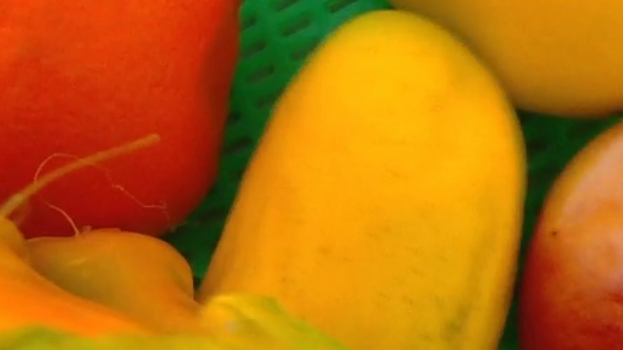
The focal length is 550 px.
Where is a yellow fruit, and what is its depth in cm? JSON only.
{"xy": [378, 209], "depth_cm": 10.0}
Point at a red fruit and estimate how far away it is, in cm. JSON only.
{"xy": [620, 290], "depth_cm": 10.0}
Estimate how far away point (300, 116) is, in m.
0.110
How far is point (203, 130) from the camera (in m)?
0.138
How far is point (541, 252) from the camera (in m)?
0.112
